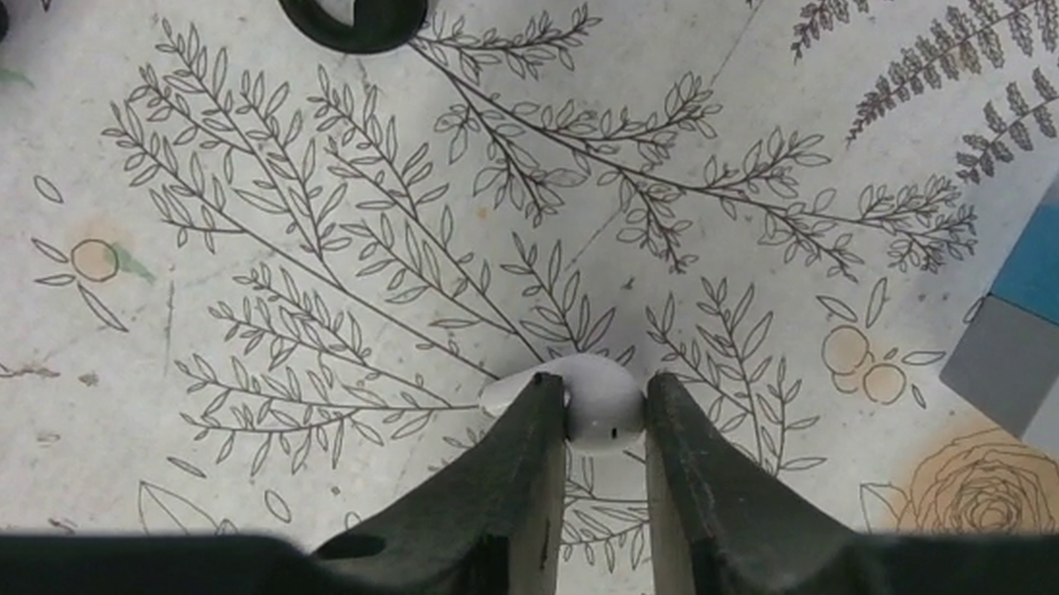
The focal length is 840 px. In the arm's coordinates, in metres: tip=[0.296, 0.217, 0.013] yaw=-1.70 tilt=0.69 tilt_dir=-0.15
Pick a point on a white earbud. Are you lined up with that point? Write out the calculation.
White earbud: at (594, 381)
Where the gripper would land if lowered straight down: (604, 392)
Gap right in the picture ~ -0.001 m
Gap up in the picture ~ 0.003 m
Picture right, in the arm's axes = (cos(yaw), sin(yaw)) = (cos(-1.70), sin(-1.70)) = (-0.129, -0.992)
Picture up, in the arm's axes = (-sin(yaw), cos(yaw)) = (0.992, -0.129)
Move = gap right * picture right + gap up * picture up = -0.001 * (-0.129, -0.992) + 0.003 * (0.992, -0.129) = (0.003, 0.001) m
Goal = tip + move = (0.296, 0.217) + (0.003, 0.001) = (0.299, 0.218) m
Distance to move = sqrt(0.003**2 + 0.001**2) = 0.003 m
Lined up (within 0.02 m)? 0.003 < 0.02, so yes
